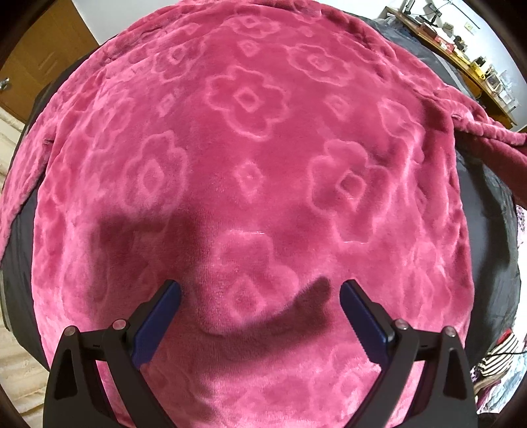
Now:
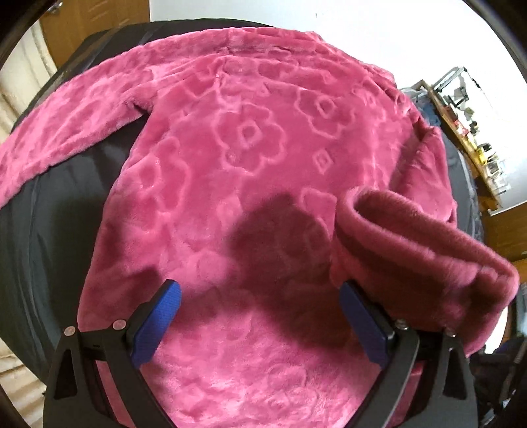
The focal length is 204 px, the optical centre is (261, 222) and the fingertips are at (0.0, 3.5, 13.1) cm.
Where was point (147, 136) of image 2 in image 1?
[52, 157]
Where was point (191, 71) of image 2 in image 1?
[78, 94]
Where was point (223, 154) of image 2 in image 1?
[89, 145]
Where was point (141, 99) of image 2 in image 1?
[51, 134]
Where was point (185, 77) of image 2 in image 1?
[74, 102]
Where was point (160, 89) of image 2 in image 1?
[59, 120]
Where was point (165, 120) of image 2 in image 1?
[62, 141]
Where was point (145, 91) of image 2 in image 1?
[52, 127]
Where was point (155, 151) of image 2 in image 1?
[52, 167]
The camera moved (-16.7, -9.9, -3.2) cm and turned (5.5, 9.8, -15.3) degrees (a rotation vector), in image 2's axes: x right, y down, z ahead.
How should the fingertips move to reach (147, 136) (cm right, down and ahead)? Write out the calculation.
Same point in image 1: (52, 157)
Lens distortion: too large to triangulate
Estimated depth ≈ 15.5 cm
Right of the camera ≈ -10.5 cm
Down from the camera ≈ -7.9 cm
From the fingertips = (right, down, depth) − fingertips = (-10.5, -7.9, 15.5) − (0.0, 3.5, 13.1) = (-10.5, -11.4, 2.4) cm
Between the fingers? no
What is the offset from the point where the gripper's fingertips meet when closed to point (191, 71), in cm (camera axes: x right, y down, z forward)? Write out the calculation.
Same point in image 1: (78, 94)
Lens distortion: too large to triangulate
Estimated depth ≈ 18.5 cm
Right of the camera ≈ -8.5 cm
Down from the camera ≈ -18.3 cm
From the fingertips = (right, down, depth) − fingertips = (-8.5, -18.3, 18.5) − (0.0, 3.5, 13.1) = (-8.5, -21.8, 5.4) cm
Between the fingers? no
